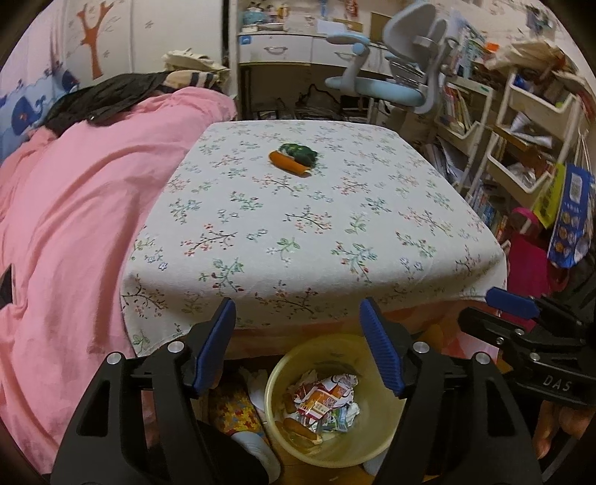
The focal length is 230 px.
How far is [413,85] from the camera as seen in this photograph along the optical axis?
0.689 metres

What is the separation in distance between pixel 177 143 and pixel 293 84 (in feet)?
5.071

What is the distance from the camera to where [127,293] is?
0.619 ft

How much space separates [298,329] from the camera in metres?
0.309

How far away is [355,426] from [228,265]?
0.458 metres

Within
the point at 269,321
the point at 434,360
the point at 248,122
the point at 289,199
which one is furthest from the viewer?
the point at 248,122

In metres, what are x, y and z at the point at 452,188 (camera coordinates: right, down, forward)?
(0.292, -0.100, 0.351)

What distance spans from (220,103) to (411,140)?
949 millimetres

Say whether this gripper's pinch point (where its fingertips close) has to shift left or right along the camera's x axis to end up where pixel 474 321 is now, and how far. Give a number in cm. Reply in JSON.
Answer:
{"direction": "right", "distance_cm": 11.7}

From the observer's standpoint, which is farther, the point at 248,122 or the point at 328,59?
the point at 328,59

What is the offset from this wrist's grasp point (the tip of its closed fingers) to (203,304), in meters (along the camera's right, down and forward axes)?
(-0.092, 0.027, 0.080)

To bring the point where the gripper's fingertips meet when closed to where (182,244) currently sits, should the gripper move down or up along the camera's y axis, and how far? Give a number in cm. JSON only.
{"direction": "up", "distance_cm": 3.2}

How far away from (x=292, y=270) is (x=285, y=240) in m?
0.039

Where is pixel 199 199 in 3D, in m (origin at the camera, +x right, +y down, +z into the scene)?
(-0.130, -0.057, 0.285)

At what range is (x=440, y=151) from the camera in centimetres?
91.8

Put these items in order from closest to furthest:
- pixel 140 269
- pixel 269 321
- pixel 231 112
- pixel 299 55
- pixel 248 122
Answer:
1. pixel 140 269
2. pixel 269 321
3. pixel 248 122
4. pixel 231 112
5. pixel 299 55

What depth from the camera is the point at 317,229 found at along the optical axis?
0.254 meters

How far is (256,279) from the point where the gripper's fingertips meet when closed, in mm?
83

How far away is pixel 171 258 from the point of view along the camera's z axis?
0.678 feet

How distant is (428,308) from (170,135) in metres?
0.607

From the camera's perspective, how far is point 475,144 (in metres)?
0.682

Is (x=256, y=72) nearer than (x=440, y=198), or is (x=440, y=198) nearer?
(x=440, y=198)

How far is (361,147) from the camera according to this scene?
452mm

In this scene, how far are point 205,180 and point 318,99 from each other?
1.638 m

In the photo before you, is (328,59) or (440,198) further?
(328,59)

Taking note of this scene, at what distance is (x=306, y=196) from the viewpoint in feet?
0.989

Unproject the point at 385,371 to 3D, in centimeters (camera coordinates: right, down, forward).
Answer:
(3.5, 5.1, 7.5)
